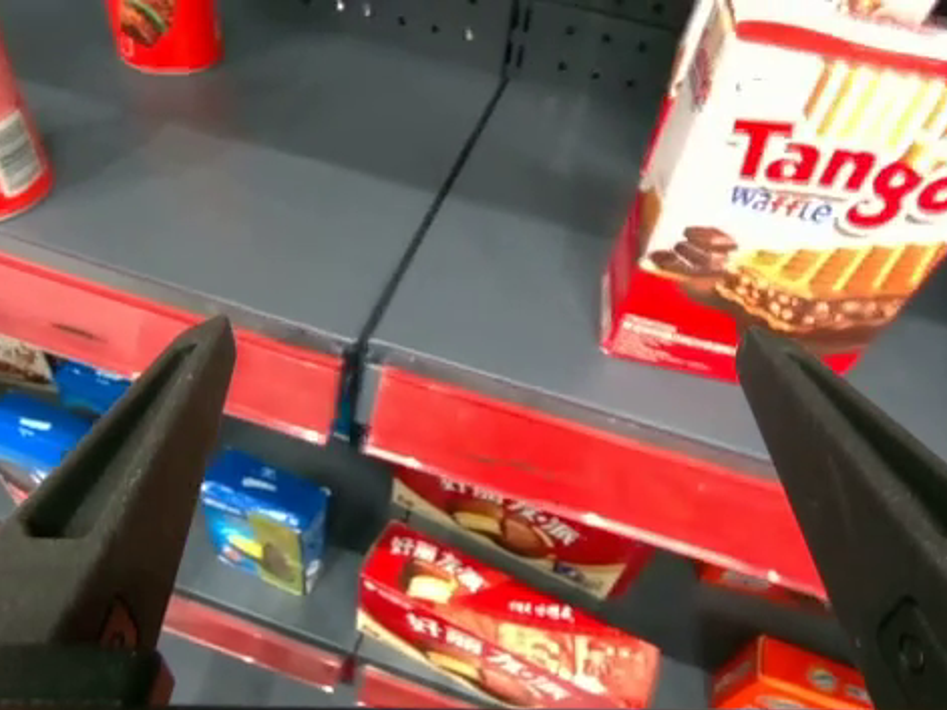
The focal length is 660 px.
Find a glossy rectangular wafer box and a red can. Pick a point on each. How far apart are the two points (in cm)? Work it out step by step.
Glossy rectangular wafer box: pixel (563, 550), depth ≈ 62.0 cm
Red can: pixel (167, 31), depth ≈ 41.9 cm
Gap in the image plane ≈ 48.5 cm
Depth gap = 62.0 − 41.9 = 20.1 cm
Total distance = √(gap in the image plane² + depth gap²) = √(48.5² + 20.1²) = 52.5 cm
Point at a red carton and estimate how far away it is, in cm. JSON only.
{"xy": [523, 650], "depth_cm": 50.6}
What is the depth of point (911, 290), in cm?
24.6
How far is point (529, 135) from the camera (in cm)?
42.7
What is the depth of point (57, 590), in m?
0.069
